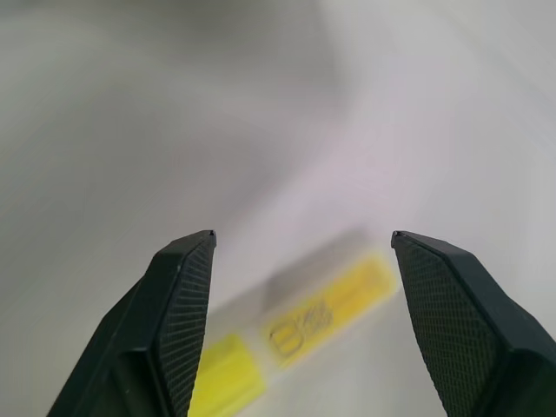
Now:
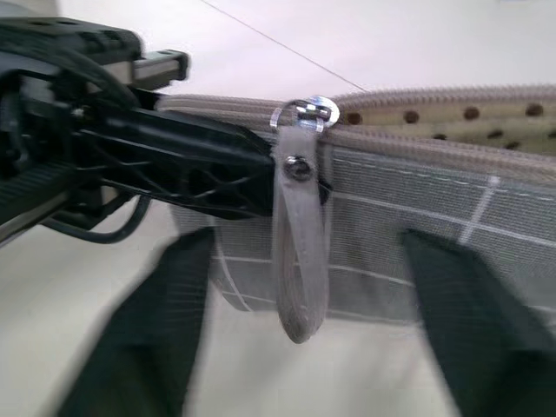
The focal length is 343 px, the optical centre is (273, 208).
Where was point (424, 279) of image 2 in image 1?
on the gripper
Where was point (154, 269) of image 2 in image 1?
on the gripper
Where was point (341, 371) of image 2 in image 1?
[78, 69]
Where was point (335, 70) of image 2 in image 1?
out of view
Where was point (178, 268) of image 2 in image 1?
on the gripper
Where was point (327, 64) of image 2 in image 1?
out of view
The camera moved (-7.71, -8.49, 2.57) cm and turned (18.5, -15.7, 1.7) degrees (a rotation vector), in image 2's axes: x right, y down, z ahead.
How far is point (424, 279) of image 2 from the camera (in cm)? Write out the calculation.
Same point in image 1: it moves with the camera, so can't triangulate
Depth ≈ 8.5 cm
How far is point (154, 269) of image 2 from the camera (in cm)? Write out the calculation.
Same point in image 1: it moves with the camera, so can't triangulate
Depth ≈ 7.7 cm
